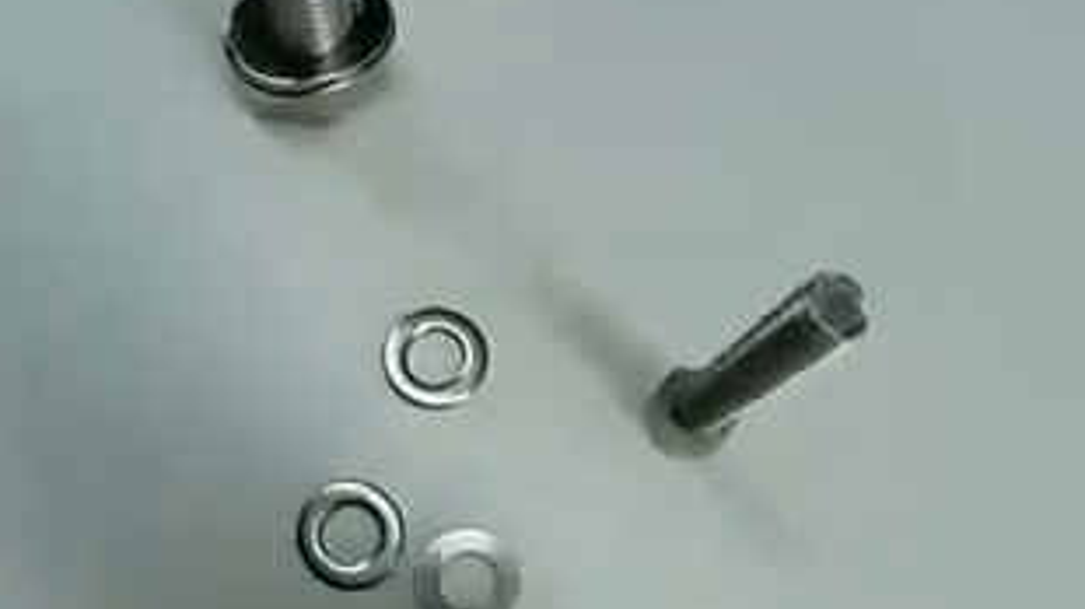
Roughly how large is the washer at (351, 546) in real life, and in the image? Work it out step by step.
True size ≈ 2.0 cm
Edge pixels: (351, 481), (351, 589)
Size in pixels = 589 − 481 = 108 px
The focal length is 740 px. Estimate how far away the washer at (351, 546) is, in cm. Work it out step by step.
Distance = focal length × true size ÷ size in pixels = 740 × 2.0 ÷ 108 = 13.7 cm
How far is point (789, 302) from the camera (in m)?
0.09
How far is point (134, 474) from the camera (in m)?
0.13
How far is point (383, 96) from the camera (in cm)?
15.4
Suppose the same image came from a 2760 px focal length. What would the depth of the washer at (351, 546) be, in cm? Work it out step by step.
Distance = focal length × true size ÷ size in pixels = 2760 × 2.0 ÷ 108 = 51.1 cm
